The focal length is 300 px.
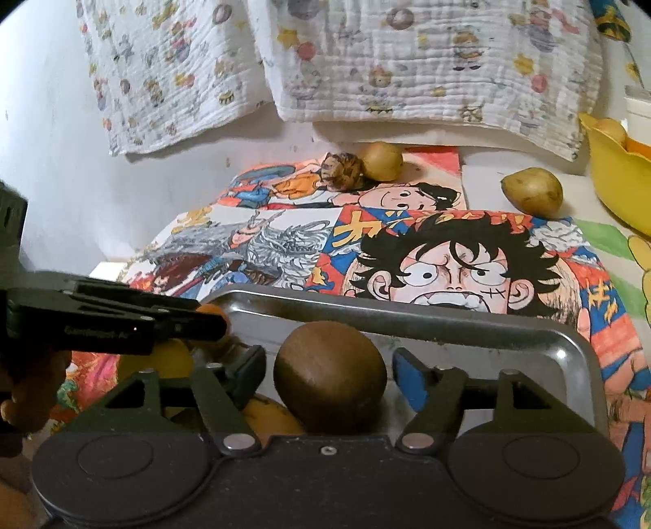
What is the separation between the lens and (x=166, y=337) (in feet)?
0.50

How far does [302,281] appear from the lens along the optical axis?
262 mm

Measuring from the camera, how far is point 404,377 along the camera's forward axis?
11.0 centimetres

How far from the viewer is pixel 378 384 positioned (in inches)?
4.44

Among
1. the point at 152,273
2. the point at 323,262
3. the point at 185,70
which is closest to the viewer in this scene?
the point at 323,262

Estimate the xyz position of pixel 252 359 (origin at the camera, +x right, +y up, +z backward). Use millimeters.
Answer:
(-31, -32, -116)

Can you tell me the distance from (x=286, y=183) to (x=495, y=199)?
11.71 inches

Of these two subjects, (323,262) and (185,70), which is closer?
(323,262)

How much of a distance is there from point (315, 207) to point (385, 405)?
26.8cm

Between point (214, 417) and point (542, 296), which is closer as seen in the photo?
point (214, 417)

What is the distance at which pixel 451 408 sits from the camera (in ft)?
0.22

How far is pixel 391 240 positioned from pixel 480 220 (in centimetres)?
9.6

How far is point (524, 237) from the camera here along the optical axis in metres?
0.25

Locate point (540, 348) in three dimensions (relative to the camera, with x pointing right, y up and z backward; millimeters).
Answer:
(133, -43, -155)

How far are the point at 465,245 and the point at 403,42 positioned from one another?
273 millimetres

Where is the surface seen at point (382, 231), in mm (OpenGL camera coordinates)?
(52, 49, -299)

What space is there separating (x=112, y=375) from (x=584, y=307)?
15.60 inches

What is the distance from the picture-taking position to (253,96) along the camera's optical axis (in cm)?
40.3

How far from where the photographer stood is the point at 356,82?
341 millimetres

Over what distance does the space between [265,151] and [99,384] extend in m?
0.45

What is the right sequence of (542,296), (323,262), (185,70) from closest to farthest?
(542,296) → (323,262) → (185,70)

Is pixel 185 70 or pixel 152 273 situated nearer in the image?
pixel 152 273

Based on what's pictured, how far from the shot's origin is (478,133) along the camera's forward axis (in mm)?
349
